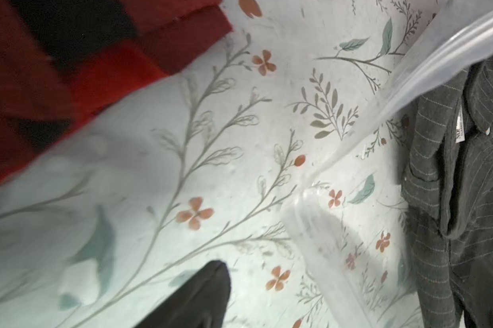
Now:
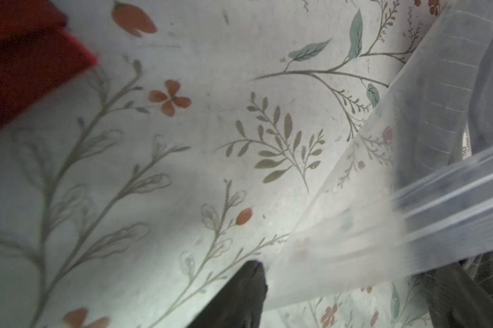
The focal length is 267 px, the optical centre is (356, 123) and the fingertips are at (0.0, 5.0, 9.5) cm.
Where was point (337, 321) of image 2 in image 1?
[356, 267]
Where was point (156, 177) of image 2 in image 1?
[250, 117]
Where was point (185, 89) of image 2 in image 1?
[274, 58]
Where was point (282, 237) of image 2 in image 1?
[323, 184]
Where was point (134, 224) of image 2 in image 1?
[235, 146]
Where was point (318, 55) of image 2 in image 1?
[359, 48]
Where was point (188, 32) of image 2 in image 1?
[279, 19]
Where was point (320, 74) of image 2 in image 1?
[359, 63]
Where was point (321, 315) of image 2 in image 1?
[345, 258]
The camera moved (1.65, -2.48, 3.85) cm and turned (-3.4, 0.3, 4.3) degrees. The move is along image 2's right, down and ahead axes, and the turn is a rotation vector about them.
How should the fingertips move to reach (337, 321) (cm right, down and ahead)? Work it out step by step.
Match in image 1: (356, 267)
Lens distortion: small
Without the rotation = (356, 267) rotated by (3.4, -0.3, -4.3) degrees = (365, 247)
Shift in y = 247 − 321 = -74 px
Pixels from centre = 247 − 123 = 124 px
Depth = (focal length × move down − pixels from centre × move ahead) ÷ shift = (267 × (-2.48) − 124 × 3.85) ÷ (-74) = (-662.16 − 477.4) ÷ (-74) = -1139.56 ÷ (-74) = 15.4 cm
Right of the camera ≈ -1.1 cm
Down from the camera ≈ 10.7 cm
Offset = (right, down, depth) − fingertips = (-1.1, 10.7, 15.4) − (0.0, 5.0, 9.5) = (-1.1, 5.7, 5.9) cm
Would the fingertips close on that exact spot? no
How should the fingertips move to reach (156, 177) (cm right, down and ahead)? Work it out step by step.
Match in image 1: (250, 117)
Lens distortion: small
Without the rotation = (250, 117) rotated by (3.4, -0.3, -4.3) degrees = (247, 109)
Shift in x = 247 − 156 = 91 px
Pixels from centre = 247 − 356 = -109 px
Depth = (focal length × move right − pixels from centre × move ahead) ÷ shift = (267 × 1.65 − (-109) × 3.85) ÷ 91 = (440.55 − (-419.65)) ÷ 91 = 860.2 ÷ 91 = 9.5 cm
Right of the camera = (x − centre x) × depth ÷ focal length = (156 − 356) × 9.5 ÷ 267 = -7.1 cm
Down from the camera = (y − centre y) × depth ÷ focal length = (177 − 123) × 9.5 ÷ 267 = 1.9 cm
Offset = (right, down, depth) − fingertips = (-7.1, 1.9, 9.5) − (0.0, 5.0, 9.5) = (-7.1, -3.1, 0.0) cm
Would the fingertips close on that exact spot? no
